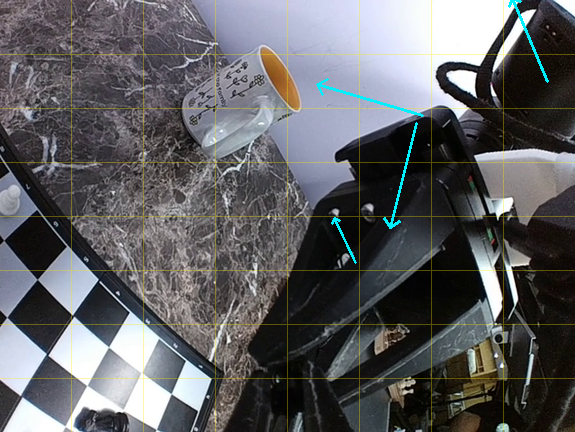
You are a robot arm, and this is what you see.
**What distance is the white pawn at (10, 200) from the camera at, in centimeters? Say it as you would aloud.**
thirteen centimetres

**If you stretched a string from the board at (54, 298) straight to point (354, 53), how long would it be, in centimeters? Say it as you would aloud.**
fifty-six centimetres

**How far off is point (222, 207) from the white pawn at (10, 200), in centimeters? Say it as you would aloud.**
twenty-five centimetres

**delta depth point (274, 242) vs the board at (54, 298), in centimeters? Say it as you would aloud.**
twenty-nine centimetres

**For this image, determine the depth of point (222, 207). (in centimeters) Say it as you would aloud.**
thirty-six centimetres

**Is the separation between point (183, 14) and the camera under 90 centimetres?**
yes

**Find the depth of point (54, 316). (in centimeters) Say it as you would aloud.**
fifteen centimetres

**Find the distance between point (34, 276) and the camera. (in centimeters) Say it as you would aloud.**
fourteen centimetres

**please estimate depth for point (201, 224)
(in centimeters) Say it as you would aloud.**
thirty-two centimetres

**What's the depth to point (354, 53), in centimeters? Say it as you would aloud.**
fifty centimetres

